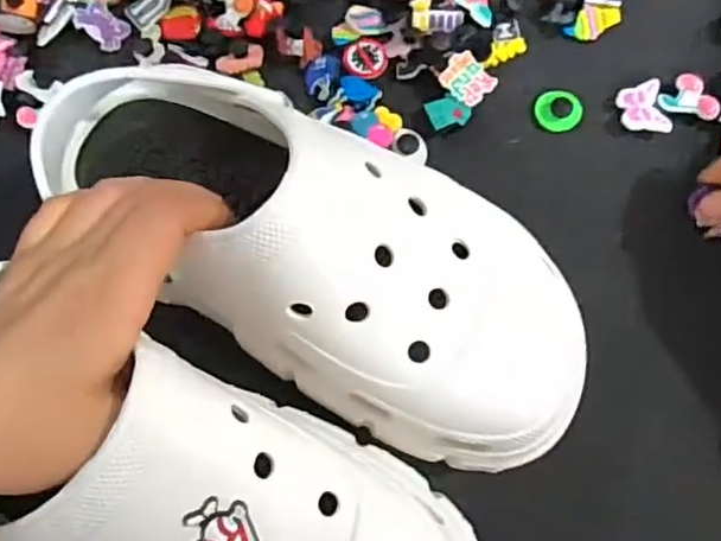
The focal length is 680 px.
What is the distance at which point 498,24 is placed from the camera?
38.6 cm

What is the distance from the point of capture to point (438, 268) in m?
0.26

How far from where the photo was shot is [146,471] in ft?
0.71

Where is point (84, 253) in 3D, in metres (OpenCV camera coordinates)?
(-0.099, -0.006, 0.242)

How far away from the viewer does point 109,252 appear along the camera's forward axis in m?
0.24

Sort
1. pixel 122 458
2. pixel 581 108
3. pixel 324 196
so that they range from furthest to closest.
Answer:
pixel 581 108, pixel 324 196, pixel 122 458

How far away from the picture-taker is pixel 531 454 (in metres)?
0.27

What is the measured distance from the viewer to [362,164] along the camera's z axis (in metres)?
0.27

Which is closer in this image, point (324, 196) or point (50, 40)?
point (324, 196)

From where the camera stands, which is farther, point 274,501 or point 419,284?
point 419,284

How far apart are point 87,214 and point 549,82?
0.832 ft

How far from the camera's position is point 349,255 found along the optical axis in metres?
0.25

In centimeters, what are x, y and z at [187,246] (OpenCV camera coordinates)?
(-6.3, -0.9, 24.8)

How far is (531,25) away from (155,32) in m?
0.22

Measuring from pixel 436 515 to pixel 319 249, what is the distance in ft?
0.36

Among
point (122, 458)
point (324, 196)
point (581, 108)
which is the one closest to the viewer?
point (122, 458)

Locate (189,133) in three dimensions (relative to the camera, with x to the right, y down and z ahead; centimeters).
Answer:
(-7.7, -6.2, 30.5)

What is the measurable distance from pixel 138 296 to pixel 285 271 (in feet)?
0.17

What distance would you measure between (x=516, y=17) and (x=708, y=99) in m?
0.11

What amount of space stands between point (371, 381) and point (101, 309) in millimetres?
101

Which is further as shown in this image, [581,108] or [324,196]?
[581,108]

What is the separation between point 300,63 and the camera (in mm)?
381

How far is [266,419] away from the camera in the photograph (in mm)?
242
